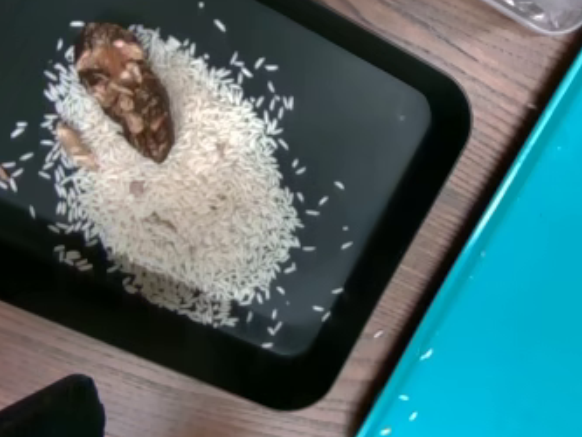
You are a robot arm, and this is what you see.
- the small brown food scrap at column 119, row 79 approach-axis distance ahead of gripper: 184 millimeters
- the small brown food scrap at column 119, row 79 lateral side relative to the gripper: left
